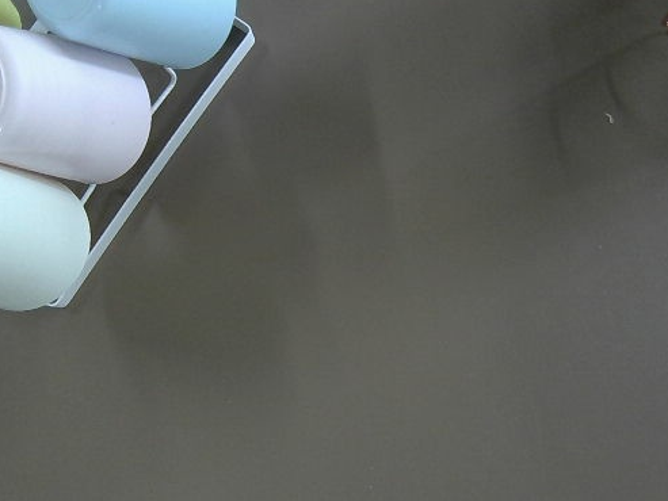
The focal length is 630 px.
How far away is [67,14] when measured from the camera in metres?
0.287

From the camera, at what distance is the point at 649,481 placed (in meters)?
0.383

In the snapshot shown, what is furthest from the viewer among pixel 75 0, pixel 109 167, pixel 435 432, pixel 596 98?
pixel 596 98

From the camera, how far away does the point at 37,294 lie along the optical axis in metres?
0.319

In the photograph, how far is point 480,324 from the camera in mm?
403

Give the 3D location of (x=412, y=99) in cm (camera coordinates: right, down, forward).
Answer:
(5.3, -10.2, 42.9)

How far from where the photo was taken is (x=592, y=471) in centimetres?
38.6

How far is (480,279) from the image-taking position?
40.8 centimetres

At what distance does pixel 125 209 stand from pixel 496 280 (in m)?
0.248

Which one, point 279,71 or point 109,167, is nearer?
point 109,167

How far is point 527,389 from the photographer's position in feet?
1.298

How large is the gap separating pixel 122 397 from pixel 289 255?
0.466ft

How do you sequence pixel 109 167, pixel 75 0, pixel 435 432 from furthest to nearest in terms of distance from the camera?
1. pixel 435 432
2. pixel 109 167
3. pixel 75 0

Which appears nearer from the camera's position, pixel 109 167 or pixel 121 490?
pixel 109 167

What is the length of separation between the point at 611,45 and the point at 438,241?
0.179 m

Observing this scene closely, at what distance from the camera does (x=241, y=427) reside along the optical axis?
402 mm

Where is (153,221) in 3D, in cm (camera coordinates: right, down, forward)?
(-12.1, -1.9, 42.6)

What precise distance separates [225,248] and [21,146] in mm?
157

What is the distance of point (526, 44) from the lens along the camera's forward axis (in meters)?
0.430

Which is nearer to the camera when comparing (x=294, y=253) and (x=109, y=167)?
(x=109, y=167)

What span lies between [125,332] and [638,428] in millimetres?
334

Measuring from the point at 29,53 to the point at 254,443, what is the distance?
0.837 feet

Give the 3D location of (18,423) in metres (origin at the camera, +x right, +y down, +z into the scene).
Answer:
(-0.206, 0.113, 0.409)
